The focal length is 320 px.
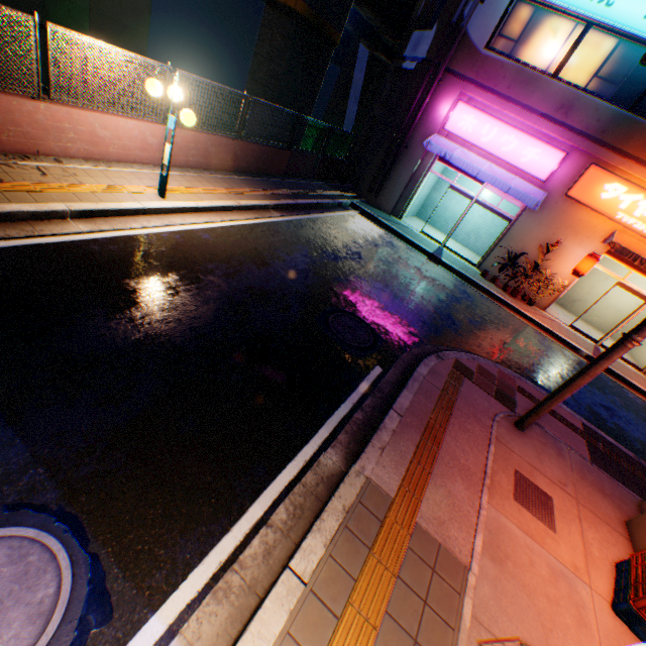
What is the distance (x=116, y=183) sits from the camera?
695cm

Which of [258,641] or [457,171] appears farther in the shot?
[457,171]

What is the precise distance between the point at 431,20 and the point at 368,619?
66.5 ft

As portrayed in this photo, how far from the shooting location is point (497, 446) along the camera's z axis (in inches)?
217

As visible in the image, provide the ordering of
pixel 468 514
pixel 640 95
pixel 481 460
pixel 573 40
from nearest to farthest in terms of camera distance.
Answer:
pixel 468 514 < pixel 481 460 < pixel 640 95 < pixel 573 40

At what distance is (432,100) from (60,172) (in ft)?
44.0

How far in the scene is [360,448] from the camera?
452cm

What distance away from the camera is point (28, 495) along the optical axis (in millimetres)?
2729

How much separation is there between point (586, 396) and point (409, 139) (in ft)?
39.0

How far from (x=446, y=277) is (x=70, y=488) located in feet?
40.9

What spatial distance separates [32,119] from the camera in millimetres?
5984

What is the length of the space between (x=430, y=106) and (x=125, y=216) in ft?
42.2

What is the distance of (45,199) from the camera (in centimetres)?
552

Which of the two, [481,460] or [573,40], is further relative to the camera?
[573,40]

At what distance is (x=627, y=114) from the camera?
420 inches

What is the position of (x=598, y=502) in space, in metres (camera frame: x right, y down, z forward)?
(4.70, 3.06, 5.52)

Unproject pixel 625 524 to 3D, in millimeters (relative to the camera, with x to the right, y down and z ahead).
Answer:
(5001, 3331, 5344)

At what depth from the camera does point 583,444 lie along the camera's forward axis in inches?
267

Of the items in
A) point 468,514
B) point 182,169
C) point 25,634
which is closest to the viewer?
point 25,634

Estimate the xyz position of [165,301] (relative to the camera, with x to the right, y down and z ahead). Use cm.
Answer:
(-252, -35, 515)

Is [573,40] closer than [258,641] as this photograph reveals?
No

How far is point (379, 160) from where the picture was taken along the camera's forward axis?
1509cm

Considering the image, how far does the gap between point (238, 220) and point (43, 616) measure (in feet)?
26.1
